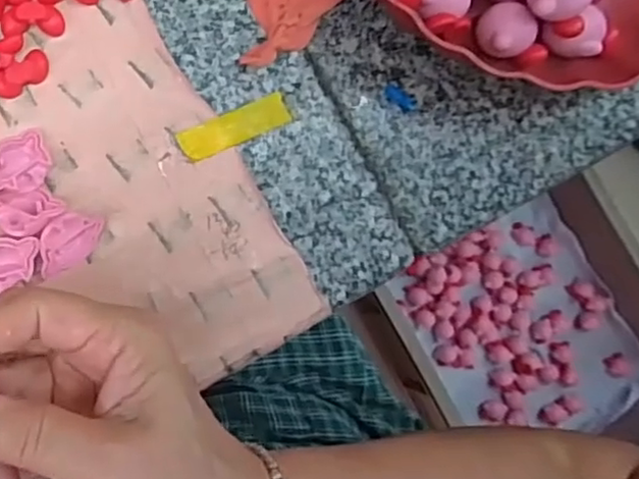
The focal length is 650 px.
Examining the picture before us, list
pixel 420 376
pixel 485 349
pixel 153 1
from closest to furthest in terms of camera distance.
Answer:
pixel 153 1, pixel 420 376, pixel 485 349

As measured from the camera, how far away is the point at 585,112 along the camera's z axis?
0.426m

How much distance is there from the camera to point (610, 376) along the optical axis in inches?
53.02

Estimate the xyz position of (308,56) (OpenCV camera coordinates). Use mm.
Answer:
(-8, -103, 366)

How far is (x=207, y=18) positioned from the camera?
0.338 metres

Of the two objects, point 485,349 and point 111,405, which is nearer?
point 111,405

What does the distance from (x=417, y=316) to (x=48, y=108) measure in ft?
3.189

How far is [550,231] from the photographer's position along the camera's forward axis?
1.295m

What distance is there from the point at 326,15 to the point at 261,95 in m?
0.064

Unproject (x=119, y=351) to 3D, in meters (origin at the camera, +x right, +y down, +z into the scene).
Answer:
(-0.075, 0.041, 0.240)

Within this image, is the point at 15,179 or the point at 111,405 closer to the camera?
the point at 111,405

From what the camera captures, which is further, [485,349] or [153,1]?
[485,349]

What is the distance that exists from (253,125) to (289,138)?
2.1cm

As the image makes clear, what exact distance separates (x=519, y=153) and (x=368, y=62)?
0.326 ft

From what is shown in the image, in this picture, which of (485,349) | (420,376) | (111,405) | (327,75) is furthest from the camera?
(485,349)

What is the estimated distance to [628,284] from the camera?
125.9 cm

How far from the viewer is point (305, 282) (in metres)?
0.355

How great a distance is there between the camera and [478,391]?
1253 mm

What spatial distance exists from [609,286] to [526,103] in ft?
3.143

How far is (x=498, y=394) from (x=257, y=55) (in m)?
1.033

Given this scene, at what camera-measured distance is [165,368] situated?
24.5 centimetres

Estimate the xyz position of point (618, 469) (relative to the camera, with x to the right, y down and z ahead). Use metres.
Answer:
(0.123, 0.098, 0.355)

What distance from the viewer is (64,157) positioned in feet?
0.994
